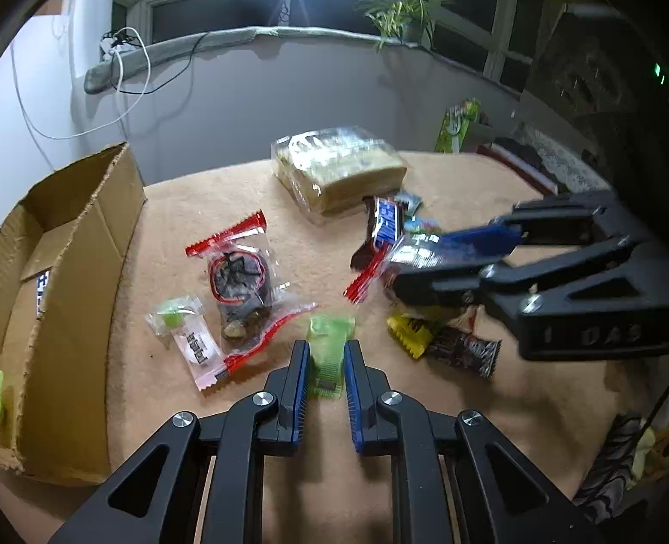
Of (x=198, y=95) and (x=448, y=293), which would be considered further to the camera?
(x=198, y=95)

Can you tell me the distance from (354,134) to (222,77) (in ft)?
1.502

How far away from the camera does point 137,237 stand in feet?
0.559

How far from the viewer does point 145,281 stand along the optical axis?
145mm

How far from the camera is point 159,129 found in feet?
1.531

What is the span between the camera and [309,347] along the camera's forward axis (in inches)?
4.69

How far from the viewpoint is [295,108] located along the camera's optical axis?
585 mm

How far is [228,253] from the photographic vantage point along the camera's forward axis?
134 mm

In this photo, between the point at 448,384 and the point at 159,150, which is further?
the point at 159,150

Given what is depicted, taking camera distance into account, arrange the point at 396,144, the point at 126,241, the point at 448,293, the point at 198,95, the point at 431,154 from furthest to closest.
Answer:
the point at 396,144, the point at 198,95, the point at 431,154, the point at 126,241, the point at 448,293

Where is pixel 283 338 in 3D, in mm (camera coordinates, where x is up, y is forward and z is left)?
(-35, 135, 27)

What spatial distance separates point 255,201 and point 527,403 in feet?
0.840

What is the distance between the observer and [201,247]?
0.144 metres

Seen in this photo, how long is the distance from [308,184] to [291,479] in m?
0.193

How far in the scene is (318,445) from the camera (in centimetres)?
9.9

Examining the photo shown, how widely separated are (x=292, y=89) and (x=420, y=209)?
1.753 feet

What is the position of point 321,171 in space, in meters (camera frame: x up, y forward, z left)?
(0.082, 0.204, 0.010)

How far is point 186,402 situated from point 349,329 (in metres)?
0.094

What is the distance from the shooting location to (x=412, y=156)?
12.82 inches

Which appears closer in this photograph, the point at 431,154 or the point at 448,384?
the point at 448,384

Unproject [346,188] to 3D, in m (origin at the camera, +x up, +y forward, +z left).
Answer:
(0.068, 0.208, -0.010)

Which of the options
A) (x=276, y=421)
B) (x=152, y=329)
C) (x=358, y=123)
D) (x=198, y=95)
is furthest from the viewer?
(x=358, y=123)

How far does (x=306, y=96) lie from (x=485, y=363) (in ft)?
2.264
